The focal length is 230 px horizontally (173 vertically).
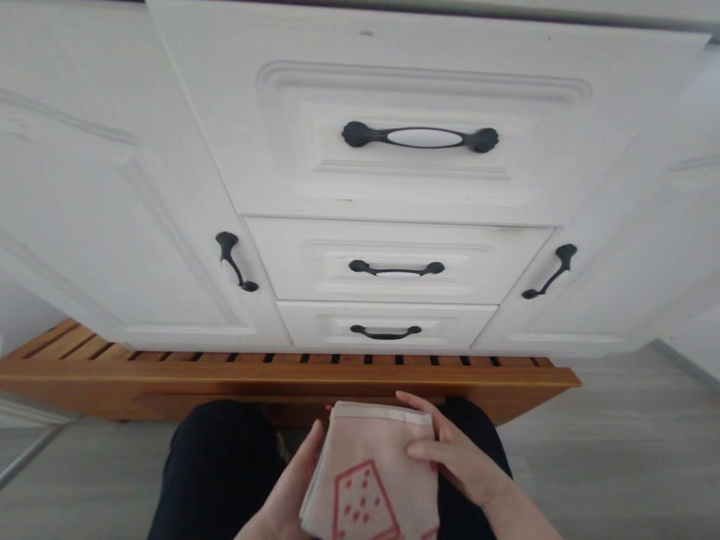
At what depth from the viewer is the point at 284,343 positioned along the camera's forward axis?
1.784ft

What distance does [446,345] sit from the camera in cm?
52.4

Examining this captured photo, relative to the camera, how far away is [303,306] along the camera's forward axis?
43.5cm

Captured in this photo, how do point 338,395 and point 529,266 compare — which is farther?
point 338,395

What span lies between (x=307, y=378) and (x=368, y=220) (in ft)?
1.84

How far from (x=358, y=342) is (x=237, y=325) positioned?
10.09 inches

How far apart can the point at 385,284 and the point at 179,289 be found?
349 mm

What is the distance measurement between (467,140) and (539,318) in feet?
1.51

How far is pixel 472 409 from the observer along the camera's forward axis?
58.0 centimetres

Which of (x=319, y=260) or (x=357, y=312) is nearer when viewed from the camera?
(x=319, y=260)

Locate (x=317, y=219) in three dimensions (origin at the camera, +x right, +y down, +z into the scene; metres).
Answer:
(-0.050, -0.080, 0.280)

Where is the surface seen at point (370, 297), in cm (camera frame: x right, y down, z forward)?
(1.9, 6.2, 40.0)

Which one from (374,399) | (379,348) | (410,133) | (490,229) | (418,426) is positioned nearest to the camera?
(410,133)

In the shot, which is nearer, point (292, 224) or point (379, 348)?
point (292, 224)

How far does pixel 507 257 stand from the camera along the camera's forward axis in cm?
32.2

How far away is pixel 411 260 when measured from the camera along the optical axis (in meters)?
0.33

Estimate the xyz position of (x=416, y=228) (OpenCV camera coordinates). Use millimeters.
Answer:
(71, -68, 282)

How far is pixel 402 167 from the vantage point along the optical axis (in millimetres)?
219

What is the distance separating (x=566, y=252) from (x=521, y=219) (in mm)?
106

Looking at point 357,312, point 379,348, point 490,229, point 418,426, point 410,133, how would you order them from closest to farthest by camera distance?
point 410,133
point 490,229
point 418,426
point 357,312
point 379,348

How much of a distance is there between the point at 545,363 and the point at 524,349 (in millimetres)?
107

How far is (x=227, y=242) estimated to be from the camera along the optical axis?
320mm

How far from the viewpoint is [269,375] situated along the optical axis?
2.035 ft
